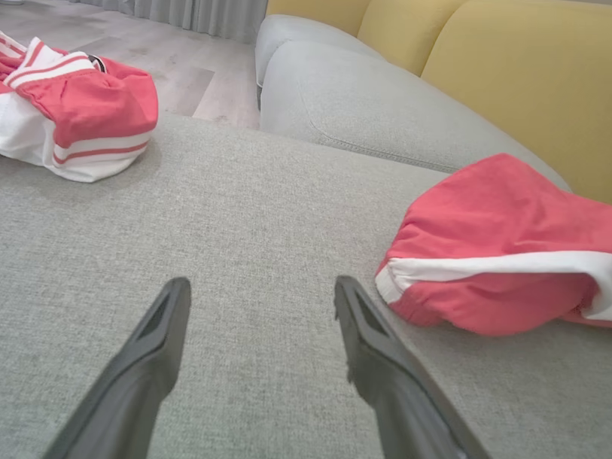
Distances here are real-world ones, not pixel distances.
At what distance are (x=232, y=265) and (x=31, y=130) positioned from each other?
14.7 cm

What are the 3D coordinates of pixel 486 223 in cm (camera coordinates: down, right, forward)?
(-0.3, 9.7, 21.1)

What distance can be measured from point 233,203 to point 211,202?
0.60 inches

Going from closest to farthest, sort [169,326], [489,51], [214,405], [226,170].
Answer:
1. [169,326]
2. [214,405]
3. [226,170]
4. [489,51]

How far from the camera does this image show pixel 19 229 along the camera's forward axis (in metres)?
0.173

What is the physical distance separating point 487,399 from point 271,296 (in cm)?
11.4

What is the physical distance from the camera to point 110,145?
0.228 meters

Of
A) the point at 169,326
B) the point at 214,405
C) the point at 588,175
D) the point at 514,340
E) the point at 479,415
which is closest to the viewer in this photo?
the point at 169,326

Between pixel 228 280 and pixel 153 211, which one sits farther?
pixel 153 211

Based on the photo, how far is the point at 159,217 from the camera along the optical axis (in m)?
0.213

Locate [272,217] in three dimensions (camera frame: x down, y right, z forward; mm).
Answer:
(-8, -22, 245)

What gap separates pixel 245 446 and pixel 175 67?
2.272 m

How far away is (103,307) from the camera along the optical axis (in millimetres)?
152

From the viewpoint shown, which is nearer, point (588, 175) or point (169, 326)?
point (169, 326)

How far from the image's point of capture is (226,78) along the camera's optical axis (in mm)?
2140

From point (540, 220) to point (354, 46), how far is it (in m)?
1.661

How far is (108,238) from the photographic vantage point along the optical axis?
186mm

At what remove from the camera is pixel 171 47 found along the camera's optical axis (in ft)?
8.022

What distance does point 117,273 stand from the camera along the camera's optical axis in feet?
0.554

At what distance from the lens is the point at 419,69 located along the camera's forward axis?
166.7cm

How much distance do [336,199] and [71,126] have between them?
18.5 cm

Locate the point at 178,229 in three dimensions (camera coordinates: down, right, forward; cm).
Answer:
(0.0, -7.4, 20.8)

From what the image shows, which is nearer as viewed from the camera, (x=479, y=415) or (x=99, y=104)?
(x=479, y=415)
